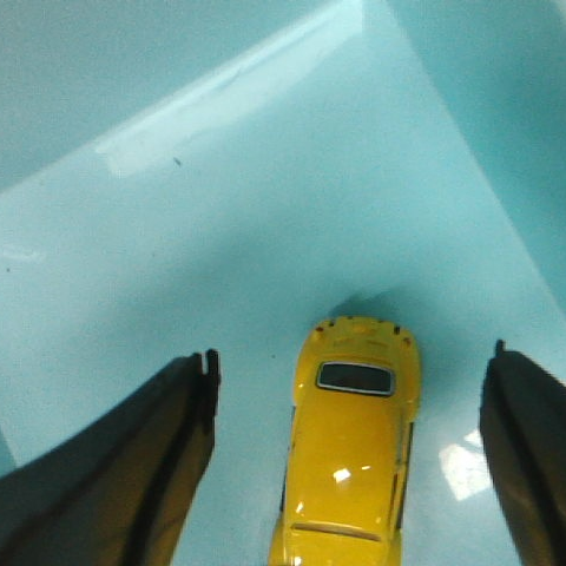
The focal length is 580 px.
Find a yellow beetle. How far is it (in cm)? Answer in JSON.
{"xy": [349, 448], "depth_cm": 19.0}
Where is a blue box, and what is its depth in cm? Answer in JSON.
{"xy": [321, 177], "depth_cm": 23.7}
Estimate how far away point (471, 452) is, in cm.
22.2
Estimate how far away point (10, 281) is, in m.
0.242
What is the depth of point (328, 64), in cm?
23.9
